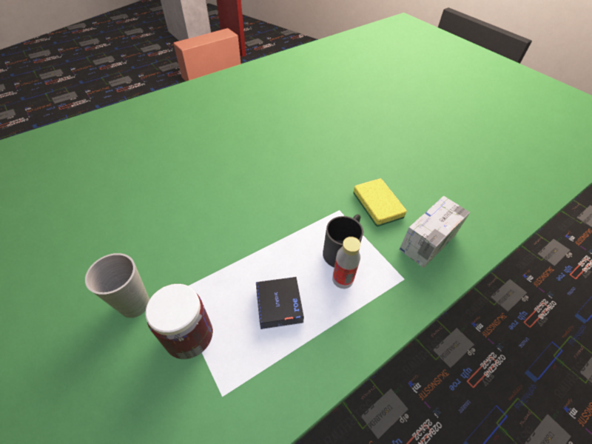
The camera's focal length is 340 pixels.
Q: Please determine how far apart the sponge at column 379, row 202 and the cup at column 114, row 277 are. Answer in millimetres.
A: 558
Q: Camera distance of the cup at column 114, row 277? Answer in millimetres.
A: 603
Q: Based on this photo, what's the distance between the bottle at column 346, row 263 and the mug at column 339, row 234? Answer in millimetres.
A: 127
